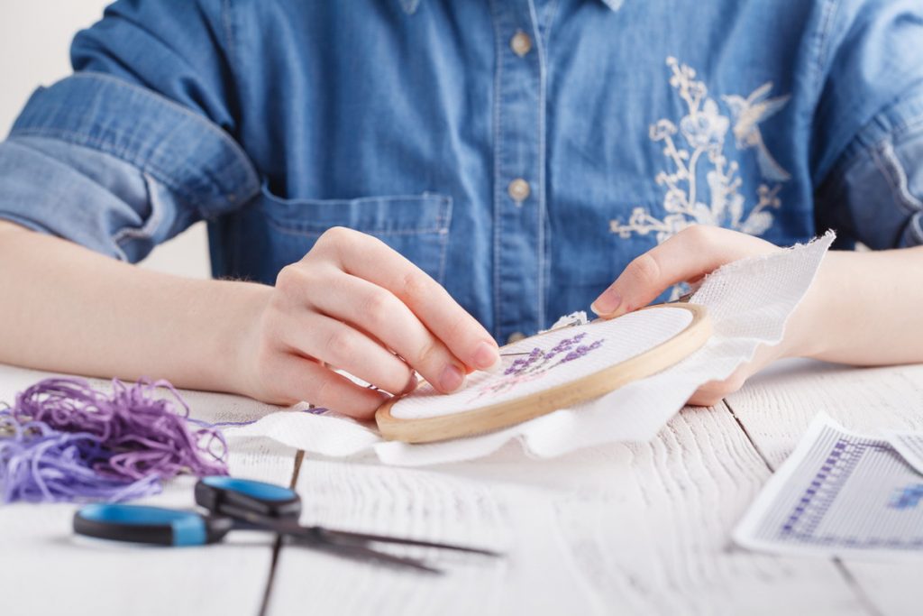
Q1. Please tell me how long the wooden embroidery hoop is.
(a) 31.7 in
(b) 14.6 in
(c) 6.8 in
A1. (c)

